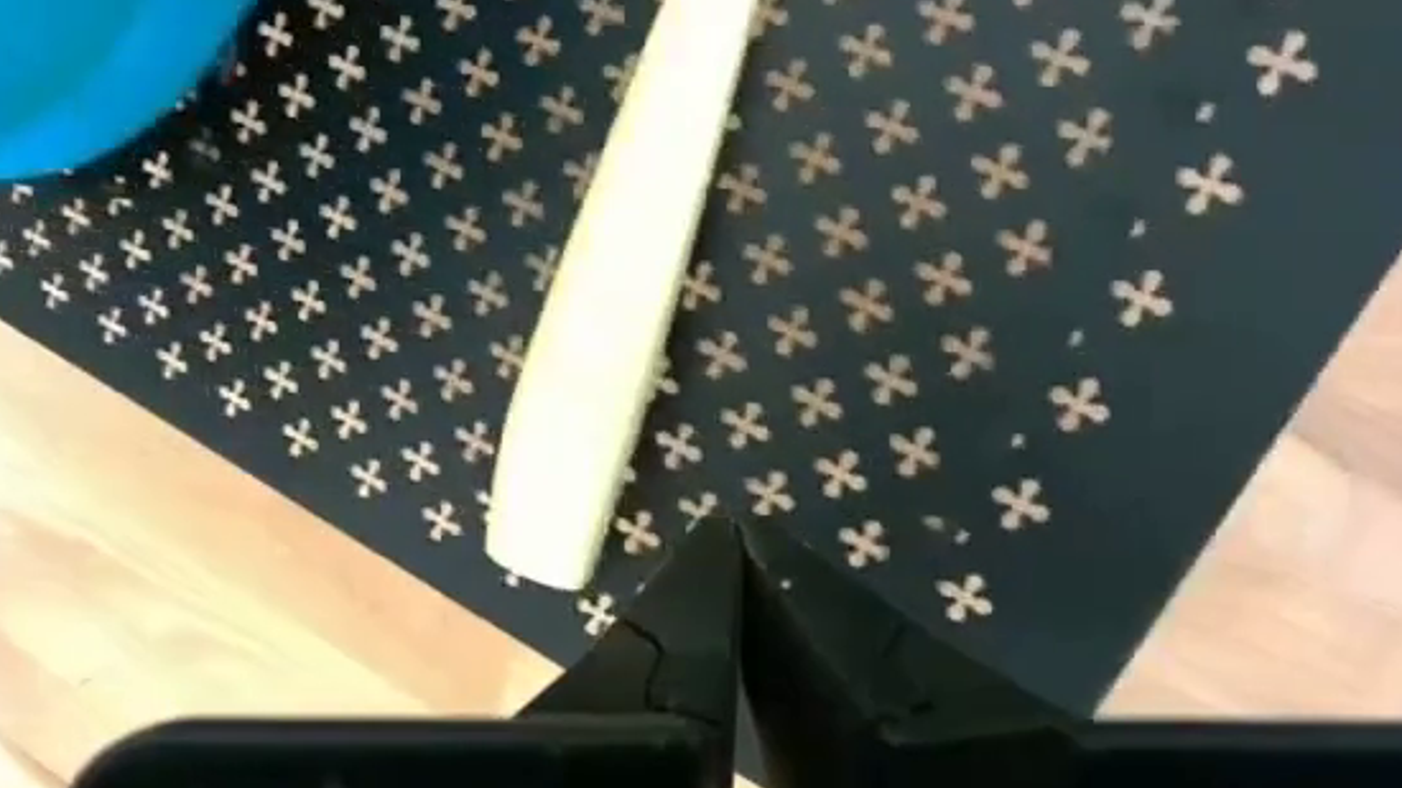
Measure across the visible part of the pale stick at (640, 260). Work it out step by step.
Physical span: about 1.8 cm
Opposite edges: (569, 236), (685, 275)
Apparent span = sqrt((685 - 569)^2 + (275 - 236)^2) = 122 px
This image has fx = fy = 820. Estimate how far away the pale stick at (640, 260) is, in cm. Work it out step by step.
Distance = focal length * physical span / apparent span = 820 * 1.8 / 122 = 12.1 cm
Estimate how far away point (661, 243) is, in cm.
12.0
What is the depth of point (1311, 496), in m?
0.22
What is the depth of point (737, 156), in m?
0.12
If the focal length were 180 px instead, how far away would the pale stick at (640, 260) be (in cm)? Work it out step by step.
Distance = focal length * physical span / apparent span = 180 * 1.8 / 122 = 2.7 cm
